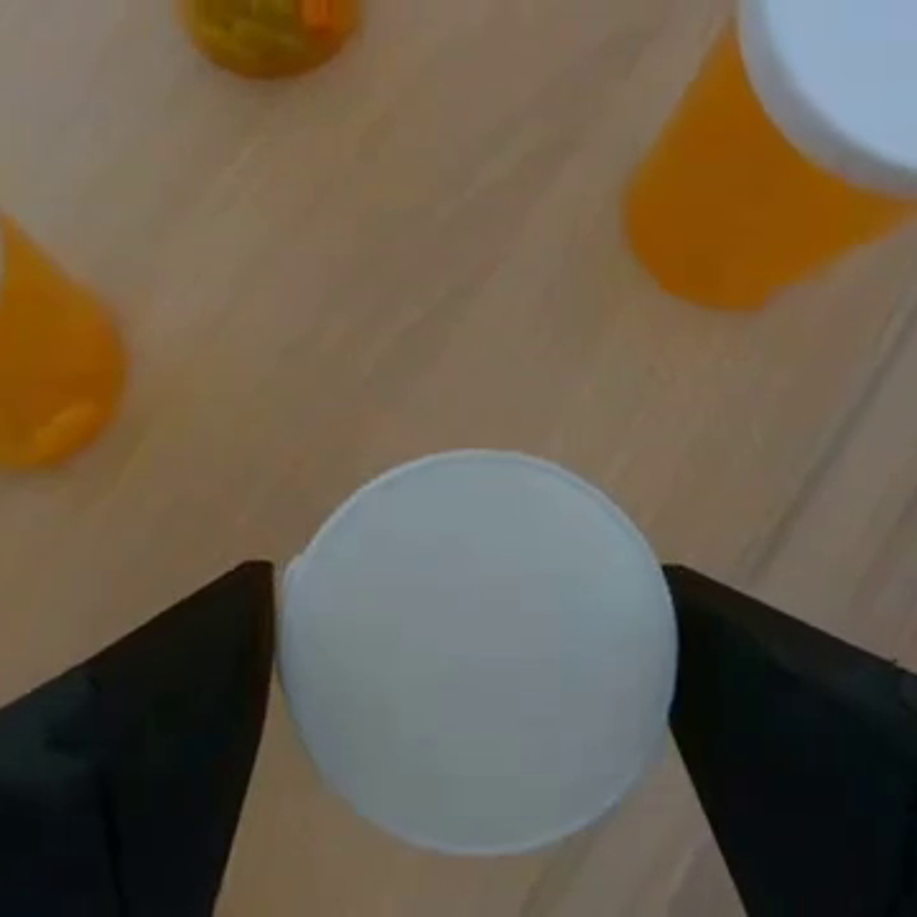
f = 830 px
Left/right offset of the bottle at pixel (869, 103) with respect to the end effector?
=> Right 4.4 centimetres.
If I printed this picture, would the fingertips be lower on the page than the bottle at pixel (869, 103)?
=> Yes.
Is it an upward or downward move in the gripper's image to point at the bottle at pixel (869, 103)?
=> Up.
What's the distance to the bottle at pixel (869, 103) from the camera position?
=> ~9.4 centimetres.
